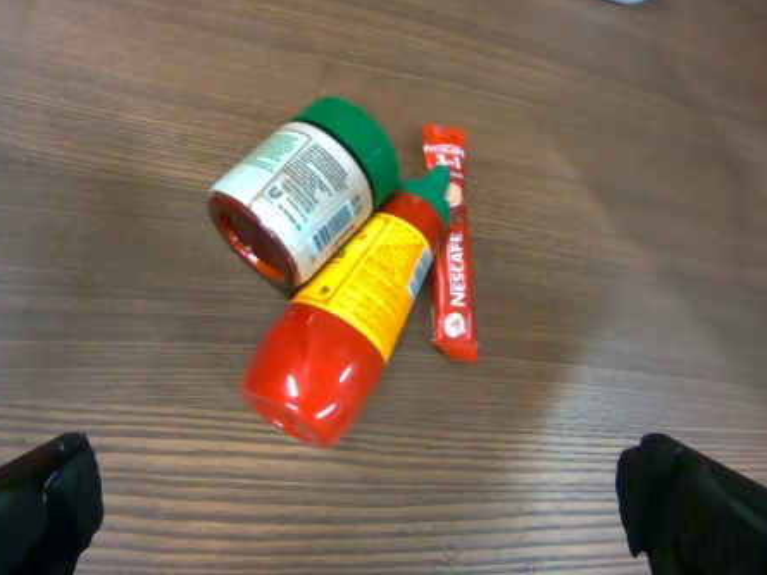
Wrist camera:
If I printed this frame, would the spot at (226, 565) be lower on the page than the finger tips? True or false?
True

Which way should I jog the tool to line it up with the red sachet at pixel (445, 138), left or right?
Right

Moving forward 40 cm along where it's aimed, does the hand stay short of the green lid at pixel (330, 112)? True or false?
False

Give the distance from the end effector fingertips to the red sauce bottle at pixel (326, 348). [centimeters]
Approximately 16.3 cm

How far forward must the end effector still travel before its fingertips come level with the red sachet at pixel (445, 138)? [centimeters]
Approximately 29.7 cm

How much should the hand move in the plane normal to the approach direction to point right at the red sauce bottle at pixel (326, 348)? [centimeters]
Left: 1.9 cm, down: 7.5 cm

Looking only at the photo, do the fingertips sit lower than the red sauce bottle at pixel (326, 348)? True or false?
True

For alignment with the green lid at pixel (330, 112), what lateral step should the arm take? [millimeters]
Left: 19 mm

